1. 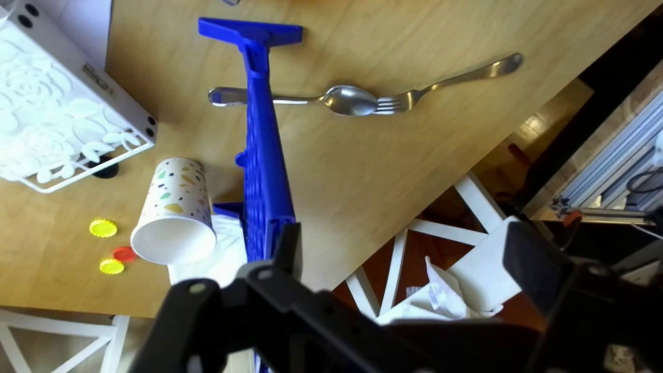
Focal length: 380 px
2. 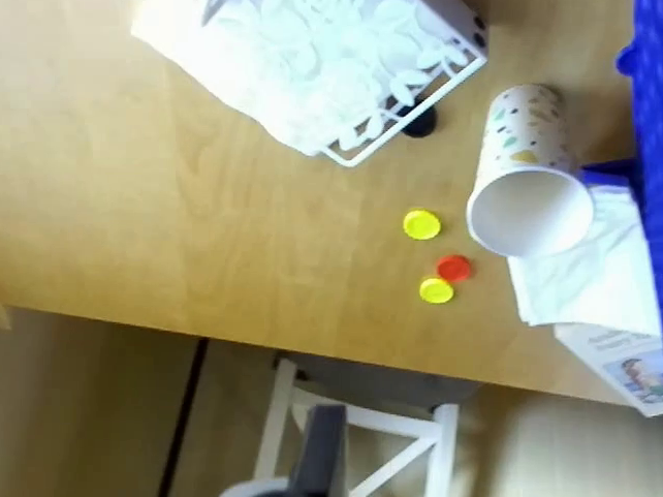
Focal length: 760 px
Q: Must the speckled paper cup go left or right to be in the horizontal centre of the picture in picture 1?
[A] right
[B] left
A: A
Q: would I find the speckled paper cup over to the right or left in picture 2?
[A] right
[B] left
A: A
